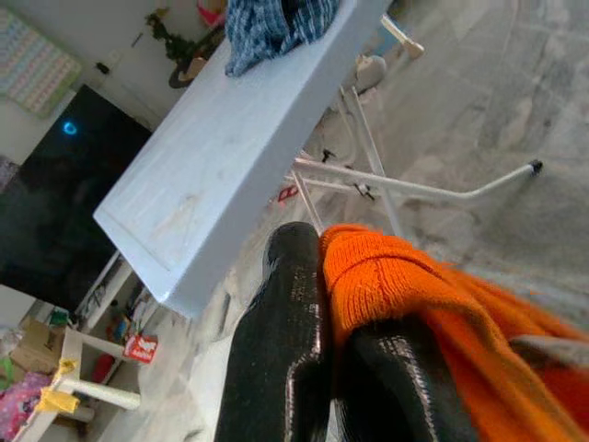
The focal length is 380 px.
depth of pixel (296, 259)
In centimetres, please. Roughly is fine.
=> Estimated at 7 centimetres.
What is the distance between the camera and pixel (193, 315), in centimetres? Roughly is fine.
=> Maybe 39 centimetres.
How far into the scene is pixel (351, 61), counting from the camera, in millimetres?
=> Looks like 460 millimetres.
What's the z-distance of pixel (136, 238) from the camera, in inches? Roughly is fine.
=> 23 inches or so.
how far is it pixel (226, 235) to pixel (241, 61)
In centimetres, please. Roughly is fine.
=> Around 35 centimetres, point to point.
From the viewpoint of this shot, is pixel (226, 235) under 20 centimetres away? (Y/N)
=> N
